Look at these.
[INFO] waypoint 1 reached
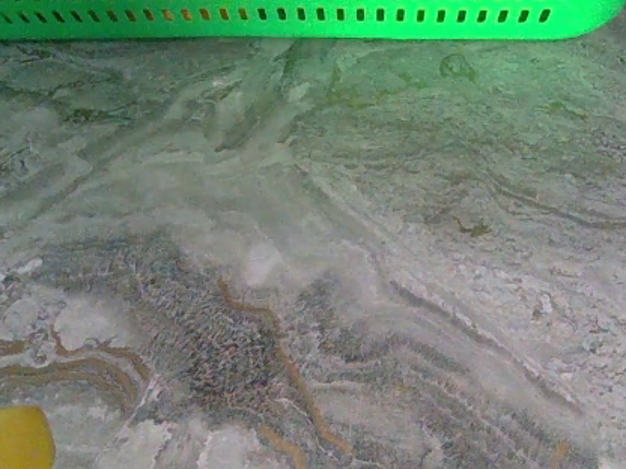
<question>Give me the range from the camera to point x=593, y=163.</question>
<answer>7.5 inches.</answer>
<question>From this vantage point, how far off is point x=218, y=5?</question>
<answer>8.5 inches.</answer>
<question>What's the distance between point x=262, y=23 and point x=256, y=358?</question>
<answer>5.2 inches.</answer>
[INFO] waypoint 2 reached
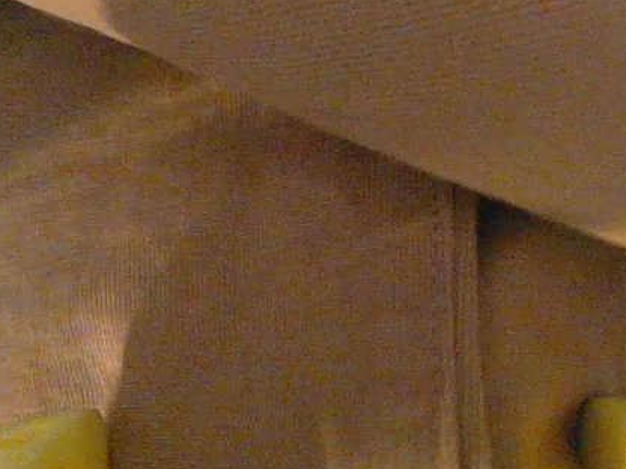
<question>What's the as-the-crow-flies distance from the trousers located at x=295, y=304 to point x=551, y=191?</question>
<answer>1.7 inches.</answer>
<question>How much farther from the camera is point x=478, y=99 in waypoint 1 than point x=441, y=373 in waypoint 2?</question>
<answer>4.9 inches.</answer>
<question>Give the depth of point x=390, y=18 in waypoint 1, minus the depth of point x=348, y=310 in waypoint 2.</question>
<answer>4.8 inches.</answer>
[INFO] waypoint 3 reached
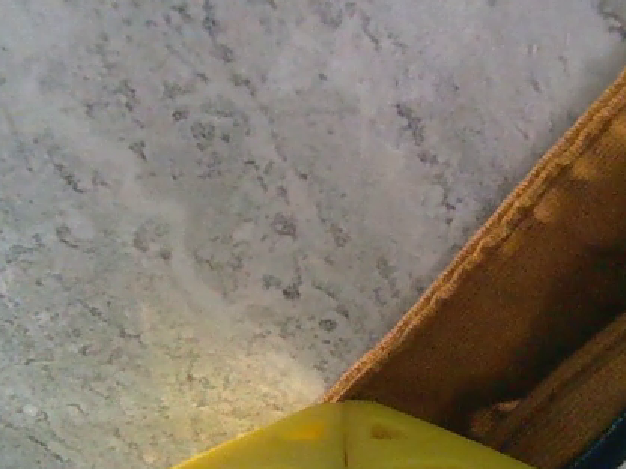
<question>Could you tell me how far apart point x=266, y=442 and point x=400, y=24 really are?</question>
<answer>2.2 inches.</answer>
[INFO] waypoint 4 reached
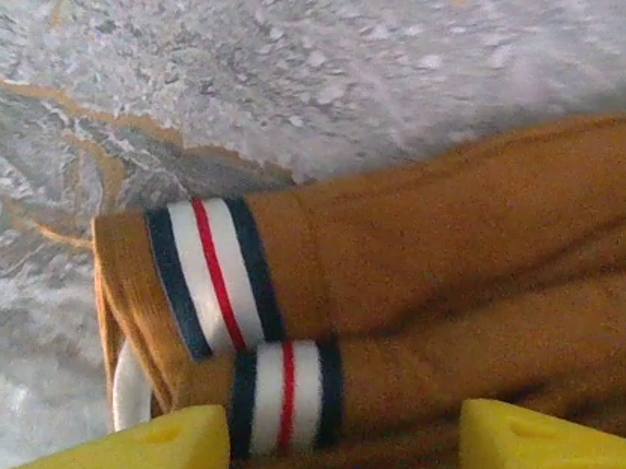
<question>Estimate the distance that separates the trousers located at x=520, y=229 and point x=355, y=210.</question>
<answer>1.4 inches.</answer>
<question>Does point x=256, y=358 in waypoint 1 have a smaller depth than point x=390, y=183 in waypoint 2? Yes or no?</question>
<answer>No.</answer>
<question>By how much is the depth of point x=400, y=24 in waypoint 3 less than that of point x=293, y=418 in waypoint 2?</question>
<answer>0.9 inches.</answer>
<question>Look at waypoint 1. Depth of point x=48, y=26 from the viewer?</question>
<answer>9.1 inches.</answer>
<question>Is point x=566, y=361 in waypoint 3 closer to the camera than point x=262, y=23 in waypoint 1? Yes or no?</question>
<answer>Yes.</answer>
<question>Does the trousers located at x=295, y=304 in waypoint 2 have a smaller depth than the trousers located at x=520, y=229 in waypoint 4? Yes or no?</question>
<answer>Yes.</answer>
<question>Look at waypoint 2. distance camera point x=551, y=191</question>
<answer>2.8 inches.</answer>
